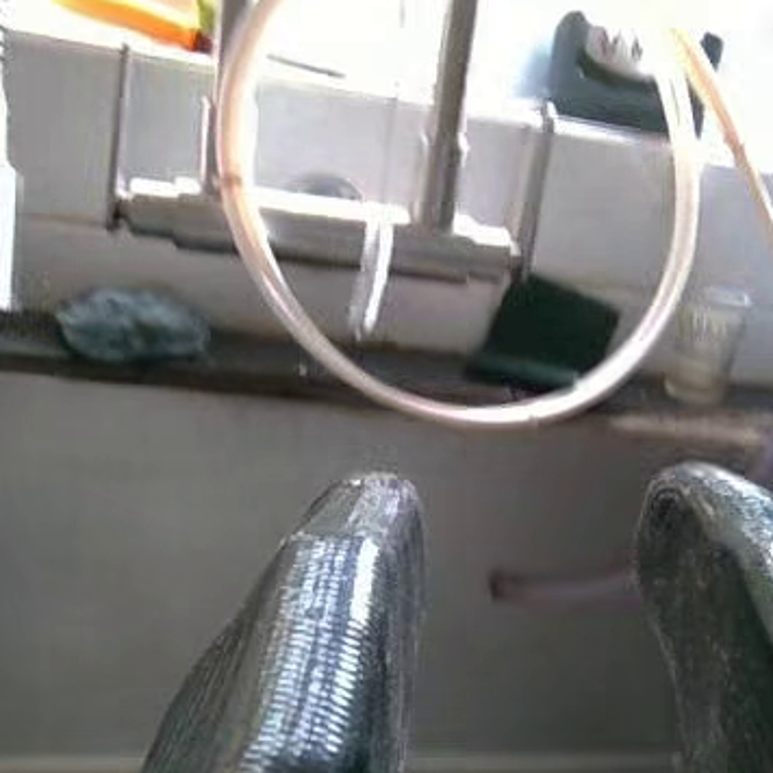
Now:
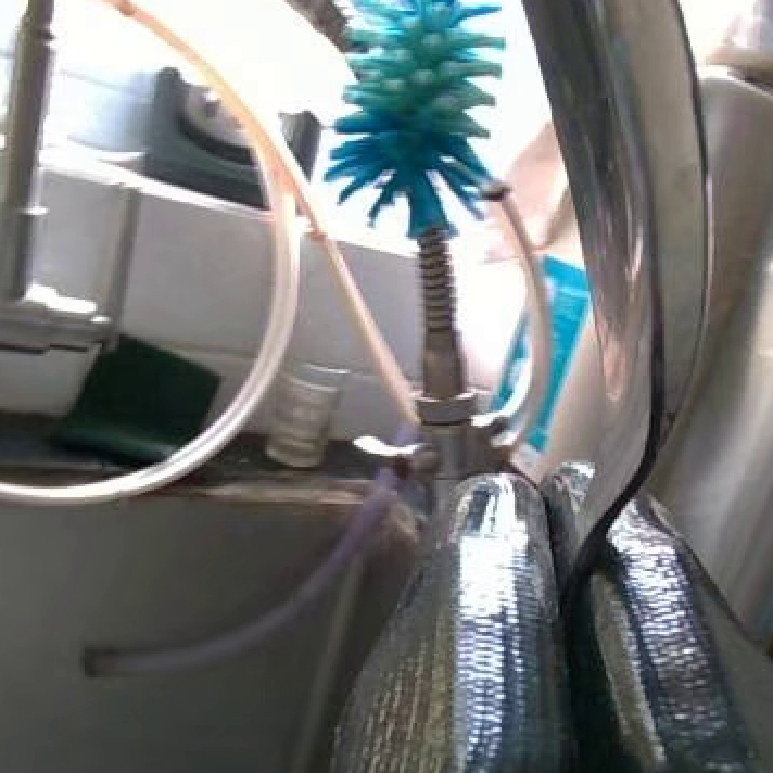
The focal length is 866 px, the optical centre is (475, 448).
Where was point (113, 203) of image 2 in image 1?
[525, 141]
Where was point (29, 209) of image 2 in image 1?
[457, 140]
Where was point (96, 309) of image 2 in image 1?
[510, 241]
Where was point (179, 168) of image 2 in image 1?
[583, 107]
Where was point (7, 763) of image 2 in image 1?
[425, 675]
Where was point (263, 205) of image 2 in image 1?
[664, 134]
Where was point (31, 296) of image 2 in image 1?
[455, 228]
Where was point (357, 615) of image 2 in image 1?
hidden
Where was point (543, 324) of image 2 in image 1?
out of view
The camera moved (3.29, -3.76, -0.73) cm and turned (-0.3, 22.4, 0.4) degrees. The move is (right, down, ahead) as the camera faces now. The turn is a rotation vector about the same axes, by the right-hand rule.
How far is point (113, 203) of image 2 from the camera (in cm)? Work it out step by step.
Match in image 1: (525, 141)
Lens distortion: small
Corrected for the turn = (525, 141) rotated by (0.3, -22.4, -0.4) degrees = (173, 119)
Disparity in y = 119 − 203 = -84 px
Pixels from centre = 119 − 448 = -329 px
Depth = (focal length × move down − pixels from centre × move ahead) / disparity = (866 × (-3.76) − (-329) × (-0.73)) / (-84) = (-3256.16 − 240.17) / (-84) = -3496.33 / (-84) = 41.6 cm
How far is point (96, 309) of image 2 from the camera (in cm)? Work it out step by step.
Match in image 1: (510, 241)
Lens distortion: small
Corrected for the turn = (510, 241) rotated by (0.3, -22.4, -0.4) degrees = (157, 224)
Disparity in y = 224 − 309 = -85 px
Pixels from centre = 224 − 448 = -224 px
Depth = (focal length × move down − pixels from centre × move ahead) / disparity = (866 × (-3.76) − (-224) × (-0.73)) / (-85) = (-3256.16 − 163.52) / (-85) = -3419.68 / (-85) = 40.2 cm
